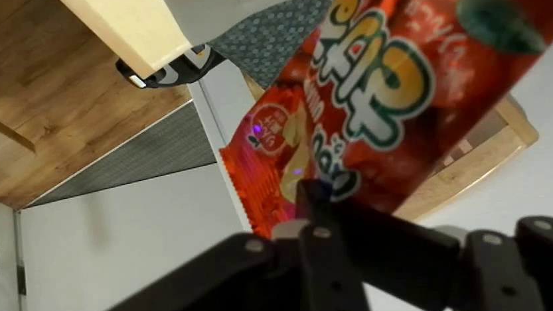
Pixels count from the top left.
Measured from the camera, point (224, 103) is 5 feet away.
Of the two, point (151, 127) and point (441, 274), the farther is point (151, 127).
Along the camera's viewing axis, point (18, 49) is 5 feet out.
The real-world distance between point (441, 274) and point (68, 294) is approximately 6 feet.
